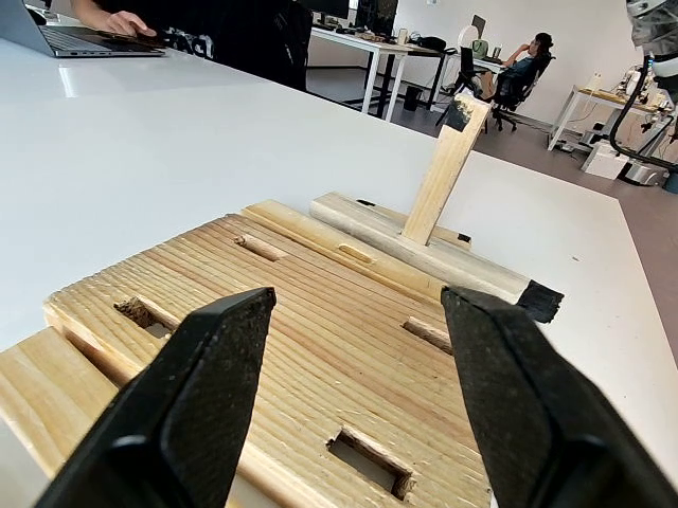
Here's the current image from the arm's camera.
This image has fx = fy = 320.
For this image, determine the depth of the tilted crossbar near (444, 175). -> 0.236m
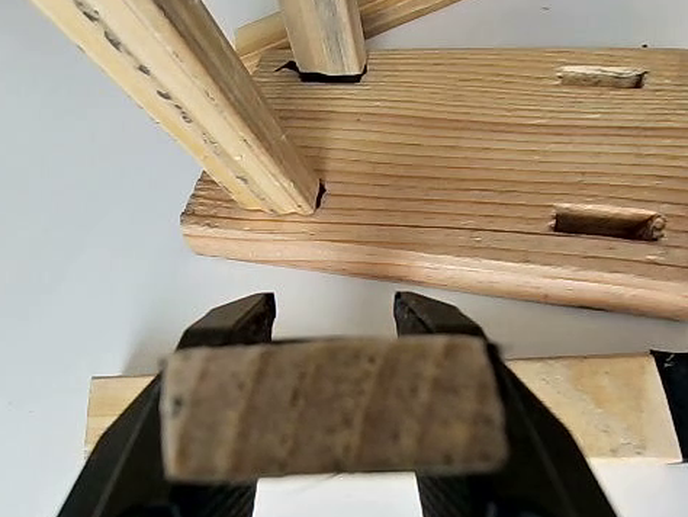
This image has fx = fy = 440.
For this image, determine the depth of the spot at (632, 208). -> 0.172m
